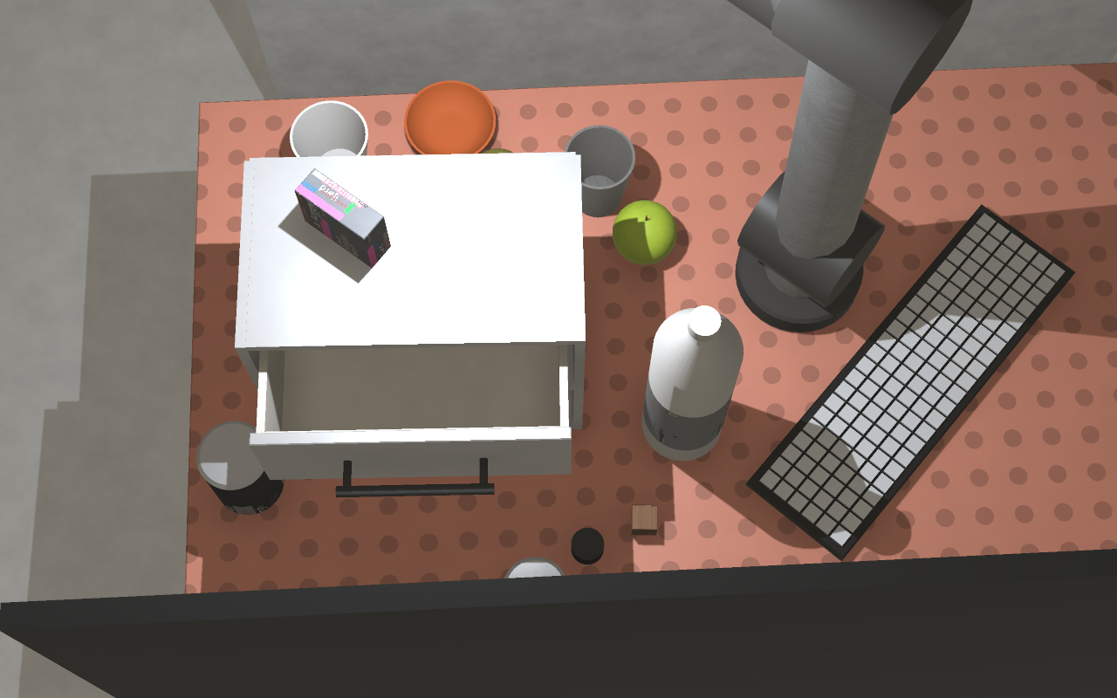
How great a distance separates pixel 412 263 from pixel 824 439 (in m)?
0.510

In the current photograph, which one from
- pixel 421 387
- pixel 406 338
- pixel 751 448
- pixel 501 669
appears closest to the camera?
pixel 501 669

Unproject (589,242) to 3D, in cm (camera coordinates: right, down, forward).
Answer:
(3.5, -12.1, 189.2)

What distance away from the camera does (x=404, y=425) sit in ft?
5.460

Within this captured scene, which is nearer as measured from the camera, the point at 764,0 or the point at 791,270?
the point at 764,0

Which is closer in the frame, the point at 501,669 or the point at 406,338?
the point at 501,669

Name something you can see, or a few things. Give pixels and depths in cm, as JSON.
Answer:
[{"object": "cup", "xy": [329, 131], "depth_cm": 189.8}]

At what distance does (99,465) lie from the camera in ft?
8.793

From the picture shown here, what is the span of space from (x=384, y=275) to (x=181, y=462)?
1.215m

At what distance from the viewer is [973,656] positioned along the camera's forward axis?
151.1 centimetres

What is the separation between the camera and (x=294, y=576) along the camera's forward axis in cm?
176.0

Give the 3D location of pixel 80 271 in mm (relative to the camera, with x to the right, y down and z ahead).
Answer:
(-809, -131, 2797)

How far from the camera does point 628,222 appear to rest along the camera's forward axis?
183.2 cm

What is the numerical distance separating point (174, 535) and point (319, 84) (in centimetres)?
75.5

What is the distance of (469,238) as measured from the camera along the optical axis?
62.70 inches

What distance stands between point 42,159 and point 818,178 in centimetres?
176.7

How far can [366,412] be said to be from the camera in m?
1.669

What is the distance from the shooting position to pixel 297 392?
1676 millimetres
